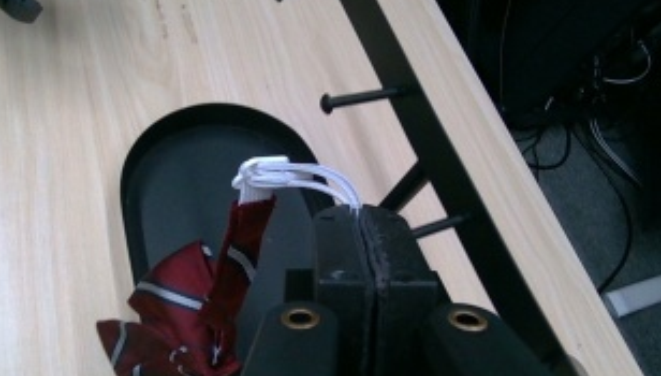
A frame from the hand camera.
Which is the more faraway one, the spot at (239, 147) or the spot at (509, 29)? spot at (509, 29)
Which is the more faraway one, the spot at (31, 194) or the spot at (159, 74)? spot at (159, 74)
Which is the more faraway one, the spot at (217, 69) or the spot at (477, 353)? spot at (217, 69)
